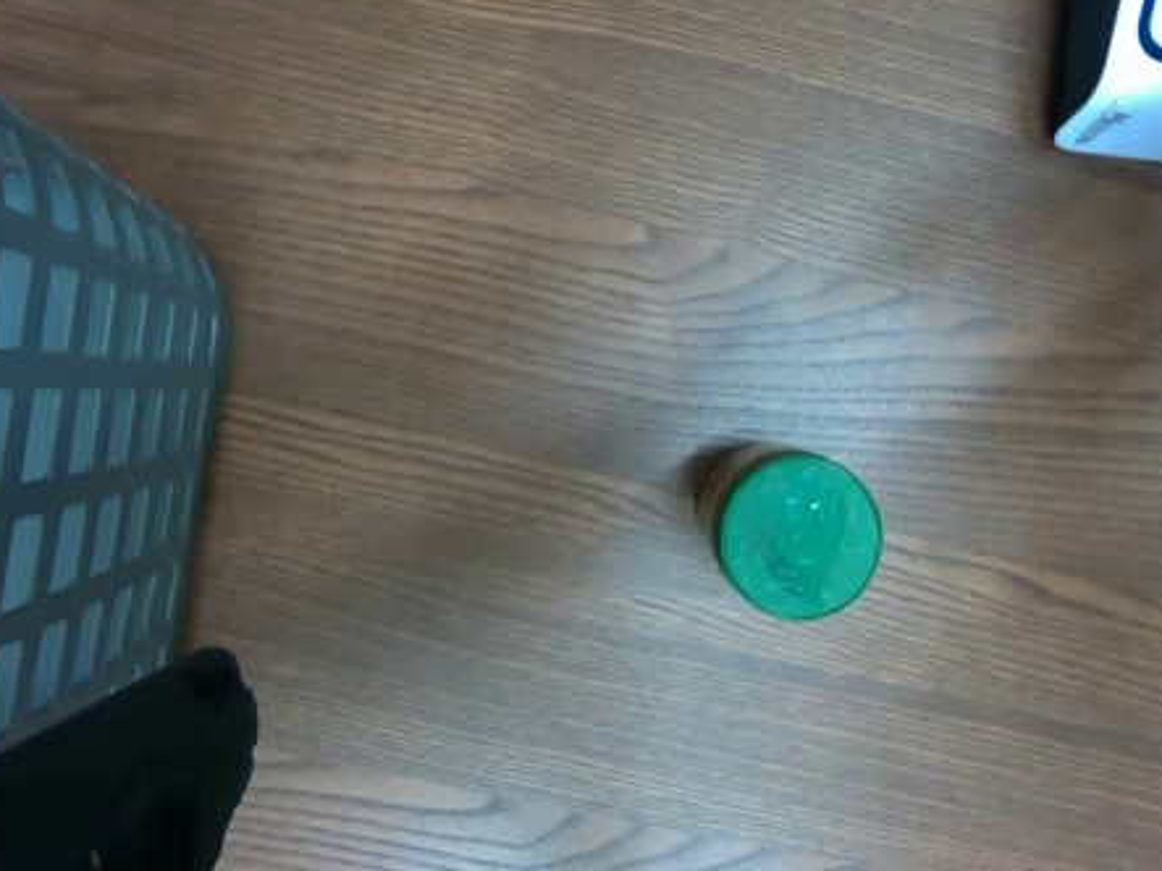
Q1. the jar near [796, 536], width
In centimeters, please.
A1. 6.5 centimeters

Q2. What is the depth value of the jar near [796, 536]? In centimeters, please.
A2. 33.4 centimeters

